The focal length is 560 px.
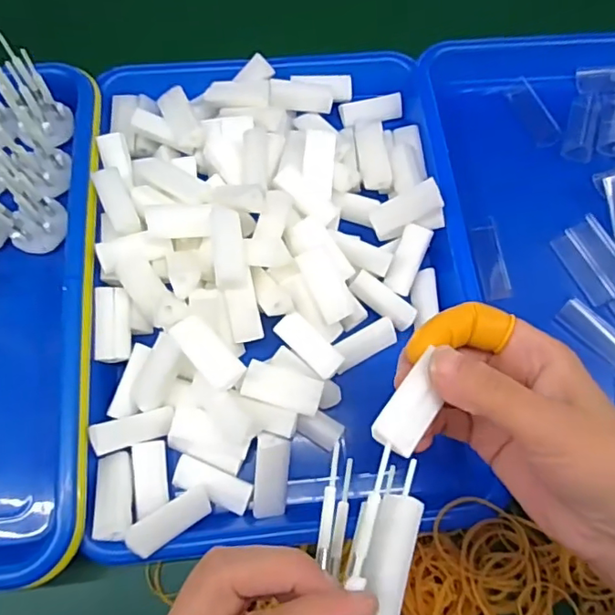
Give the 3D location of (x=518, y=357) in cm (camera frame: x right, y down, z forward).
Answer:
(9.6, 2.3, 25.3)

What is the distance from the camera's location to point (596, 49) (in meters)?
0.426

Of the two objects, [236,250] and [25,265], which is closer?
[236,250]

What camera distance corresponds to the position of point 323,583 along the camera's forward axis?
204 millimetres

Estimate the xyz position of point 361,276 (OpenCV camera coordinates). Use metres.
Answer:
(0.035, -0.020, 0.358)

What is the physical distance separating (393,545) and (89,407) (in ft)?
0.624

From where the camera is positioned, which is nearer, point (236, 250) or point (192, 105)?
point (236, 250)

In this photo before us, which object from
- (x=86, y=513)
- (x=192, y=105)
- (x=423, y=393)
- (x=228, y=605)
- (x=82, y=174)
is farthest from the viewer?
(x=192, y=105)

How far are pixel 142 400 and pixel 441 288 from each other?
0.659 ft

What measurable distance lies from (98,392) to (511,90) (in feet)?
1.203

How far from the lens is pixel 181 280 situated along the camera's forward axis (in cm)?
31.6

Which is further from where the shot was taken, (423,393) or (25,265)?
(25,265)

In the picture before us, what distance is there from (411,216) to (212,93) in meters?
0.170

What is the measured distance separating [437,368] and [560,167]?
25.5 cm

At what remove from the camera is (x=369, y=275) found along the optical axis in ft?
1.177

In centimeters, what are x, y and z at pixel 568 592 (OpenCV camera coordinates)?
(14.5, 15.9, 30.9)

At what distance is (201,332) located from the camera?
0.305 m

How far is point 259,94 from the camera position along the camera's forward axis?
39.2 cm

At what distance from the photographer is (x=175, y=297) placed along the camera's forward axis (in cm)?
31.2

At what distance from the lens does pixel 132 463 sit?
31.4cm

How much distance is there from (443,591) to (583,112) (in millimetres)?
346

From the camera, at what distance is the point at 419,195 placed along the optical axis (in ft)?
1.182

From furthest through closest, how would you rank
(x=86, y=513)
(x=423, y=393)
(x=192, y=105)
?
1. (x=192, y=105)
2. (x=86, y=513)
3. (x=423, y=393)
